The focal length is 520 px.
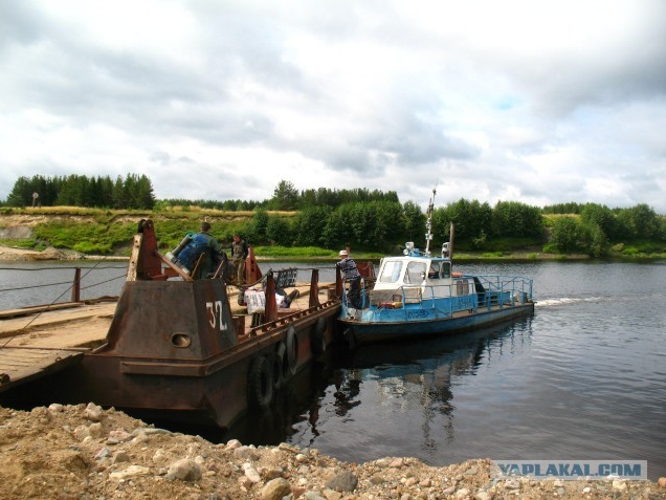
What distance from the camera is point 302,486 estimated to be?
5.40 m

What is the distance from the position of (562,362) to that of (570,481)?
32.0 ft

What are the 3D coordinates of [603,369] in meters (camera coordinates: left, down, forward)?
(-7.23, 3.19, 13.95)

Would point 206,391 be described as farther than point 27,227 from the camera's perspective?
No

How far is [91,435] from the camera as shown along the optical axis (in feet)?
19.0

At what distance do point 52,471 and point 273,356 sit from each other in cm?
606

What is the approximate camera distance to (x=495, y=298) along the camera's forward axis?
22.6 meters

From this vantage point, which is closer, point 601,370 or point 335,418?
point 335,418

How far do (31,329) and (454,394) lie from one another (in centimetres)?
876

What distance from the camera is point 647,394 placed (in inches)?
459

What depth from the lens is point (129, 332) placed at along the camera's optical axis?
298 inches

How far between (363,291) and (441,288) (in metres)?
3.80

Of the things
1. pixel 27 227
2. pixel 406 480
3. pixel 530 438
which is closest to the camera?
pixel 406 480

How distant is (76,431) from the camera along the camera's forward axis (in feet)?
19.2

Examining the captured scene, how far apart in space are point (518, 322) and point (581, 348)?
5891 millimetres

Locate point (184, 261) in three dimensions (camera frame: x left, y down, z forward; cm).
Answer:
(270, 21, 952)

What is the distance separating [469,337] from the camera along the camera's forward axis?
62.0 ft

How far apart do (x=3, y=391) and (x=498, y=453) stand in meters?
7.04

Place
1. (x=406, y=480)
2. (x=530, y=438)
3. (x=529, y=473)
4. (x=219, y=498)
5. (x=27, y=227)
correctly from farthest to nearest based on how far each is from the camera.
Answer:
1. (x=27, y=227)
2. (x=530, y=438)
3. (x=529, y=473)
4. (x=406, y=480)
5. (x=219, y=498)

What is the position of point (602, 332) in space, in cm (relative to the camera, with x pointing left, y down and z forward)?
(-1016, 312, 1967)

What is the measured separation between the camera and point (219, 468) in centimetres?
545

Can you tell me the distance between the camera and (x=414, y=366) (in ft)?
47.5
